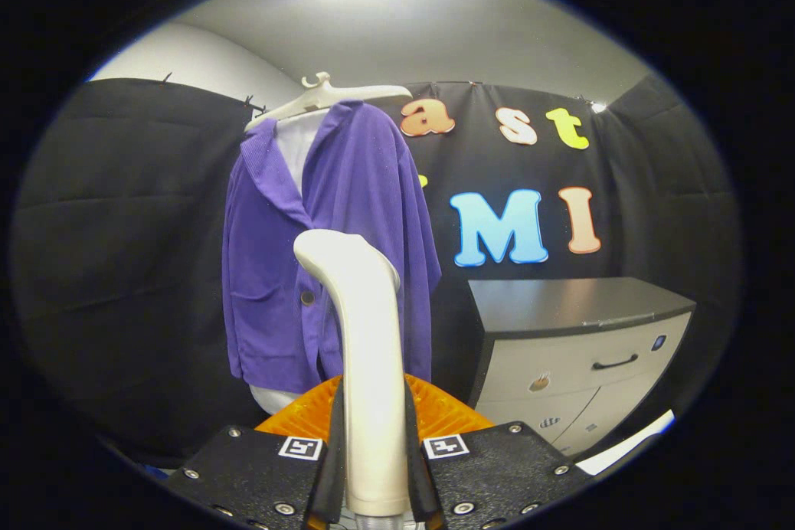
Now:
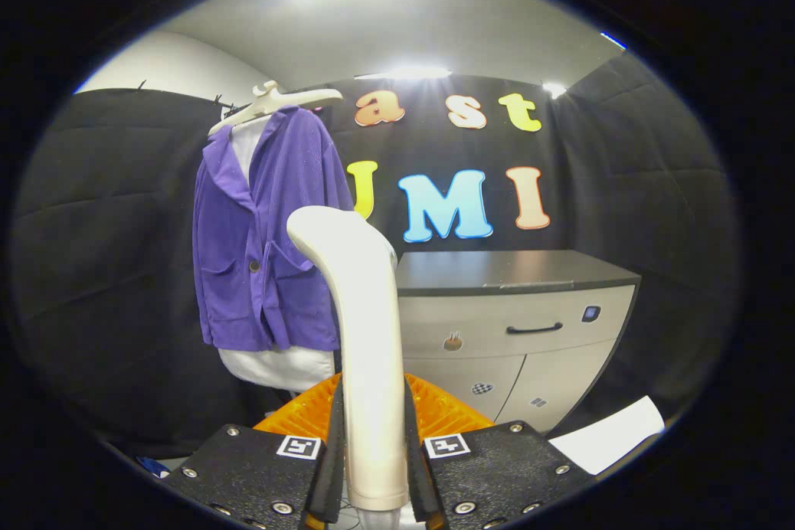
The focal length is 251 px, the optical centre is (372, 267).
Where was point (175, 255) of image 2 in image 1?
[197, 267]
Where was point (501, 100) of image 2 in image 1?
[548, 115]
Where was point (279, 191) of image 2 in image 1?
[344, 202]
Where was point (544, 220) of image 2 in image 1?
[595, 244]
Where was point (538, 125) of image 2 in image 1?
[585, 142]
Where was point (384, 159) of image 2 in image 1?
[434, 174]
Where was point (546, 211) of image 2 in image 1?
[597, 235]
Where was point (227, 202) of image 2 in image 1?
[272, 213]
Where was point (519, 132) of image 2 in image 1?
[569, 149]
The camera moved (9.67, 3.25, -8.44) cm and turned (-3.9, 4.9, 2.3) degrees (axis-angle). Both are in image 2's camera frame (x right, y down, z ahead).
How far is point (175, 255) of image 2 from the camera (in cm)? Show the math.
Same point in image 1: (197, 267)
Lens distortion: too large to triangulate
Estimated depth ~ 82.2 cm
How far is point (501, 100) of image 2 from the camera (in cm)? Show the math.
Same point in image 1: (548, 115)
Lens distortion: too large to triangulate
Estimated depth ~ 77.6 cm
